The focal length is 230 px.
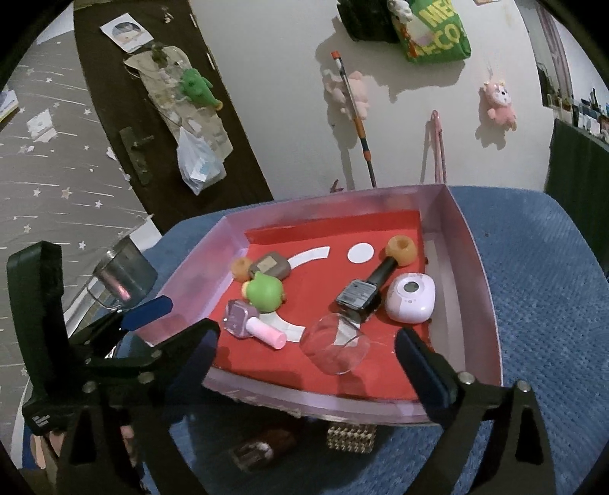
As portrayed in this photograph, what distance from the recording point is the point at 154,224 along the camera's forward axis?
0.71 metres

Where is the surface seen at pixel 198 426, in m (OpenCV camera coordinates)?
(-0.105, 0.158, 0.170)

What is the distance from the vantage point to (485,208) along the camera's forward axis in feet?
0.86

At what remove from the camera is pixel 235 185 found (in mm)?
1193

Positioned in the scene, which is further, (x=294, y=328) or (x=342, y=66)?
(x=342, y=66)

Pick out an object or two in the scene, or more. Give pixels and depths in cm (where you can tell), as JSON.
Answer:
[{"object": "clear glass cup", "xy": [335, 348]}, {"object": "dark bottle", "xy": [361, 293], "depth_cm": 20.6}, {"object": "metal cup", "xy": [121, 272], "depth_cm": 35.1}, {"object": "blue textured cover", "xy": [540, 289]}]

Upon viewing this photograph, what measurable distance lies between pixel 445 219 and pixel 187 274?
32.2 centimetres

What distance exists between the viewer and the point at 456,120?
2.641 ft

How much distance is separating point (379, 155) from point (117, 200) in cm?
121.4

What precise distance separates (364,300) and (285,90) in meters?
1.25

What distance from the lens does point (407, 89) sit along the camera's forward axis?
31.44 inches

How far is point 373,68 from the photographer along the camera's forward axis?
30.46 inches

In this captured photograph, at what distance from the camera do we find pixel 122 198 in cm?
58.4

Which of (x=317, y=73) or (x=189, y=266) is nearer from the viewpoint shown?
(x=189, y=266)

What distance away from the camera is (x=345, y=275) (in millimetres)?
261

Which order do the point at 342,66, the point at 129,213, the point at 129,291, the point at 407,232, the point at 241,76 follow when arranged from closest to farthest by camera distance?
the point at 407,232, the point at 129,291, the point at 129,213, the point at 342,66, the point at 241,76

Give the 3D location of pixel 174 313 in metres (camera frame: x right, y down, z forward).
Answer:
(-0.162, 0.061, 0.252)

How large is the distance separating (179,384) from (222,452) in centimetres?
15.2
